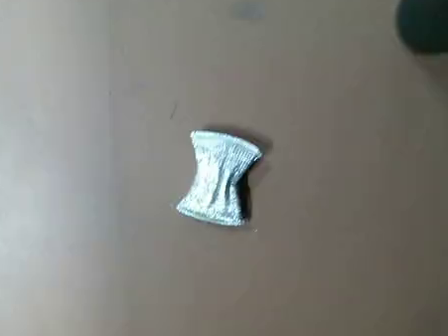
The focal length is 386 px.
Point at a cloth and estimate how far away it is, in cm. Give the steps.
Location: (219, 178)
Endpoints: (210, 222), (229, 133)
Span in pixels = √((229 - 210)² + (222 - 133)²) = 91 px
Real span ≈ 12.1 cm
Depth = focal length · real span / span in pixels = 386 · 12.1 / 91 = 51.3 cm
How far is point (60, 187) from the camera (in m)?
0.55
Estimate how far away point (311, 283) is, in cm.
57.4
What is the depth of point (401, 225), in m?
0.55
